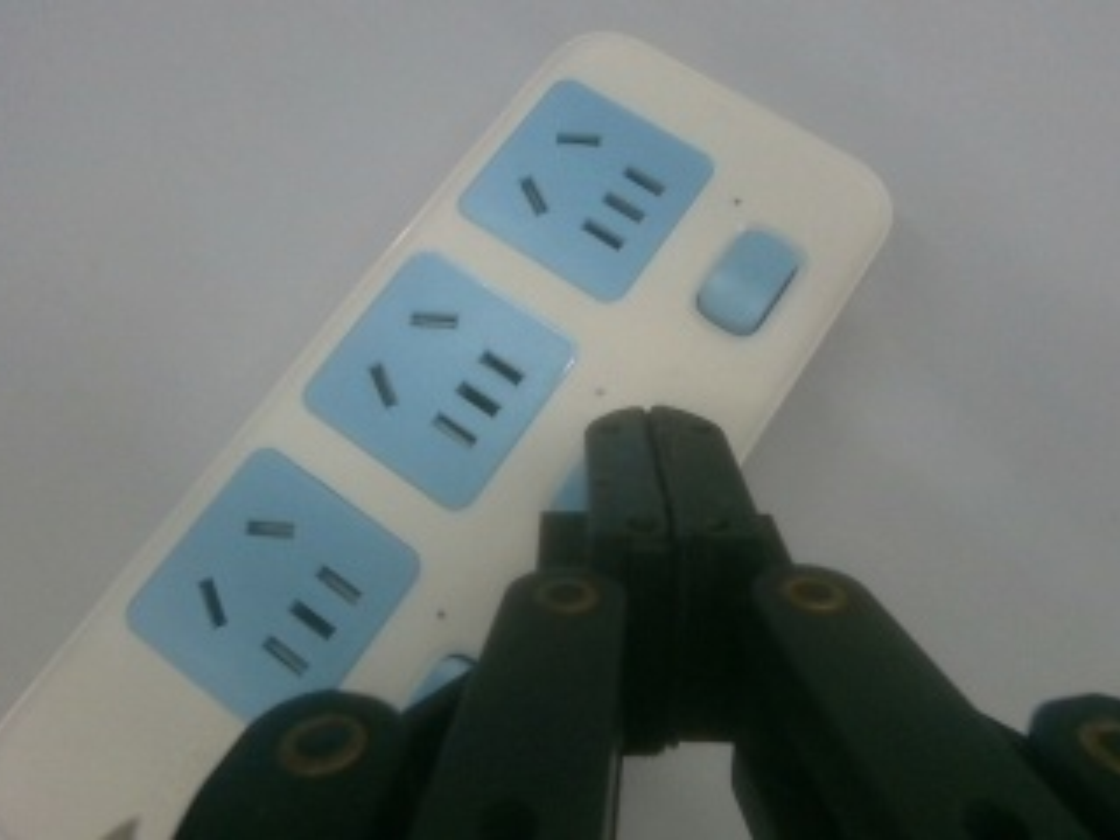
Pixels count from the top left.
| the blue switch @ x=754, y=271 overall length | 1.8 centimetres |
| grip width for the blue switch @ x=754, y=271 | 1.1 centimetres |
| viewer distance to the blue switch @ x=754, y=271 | 12.2 centimetres |
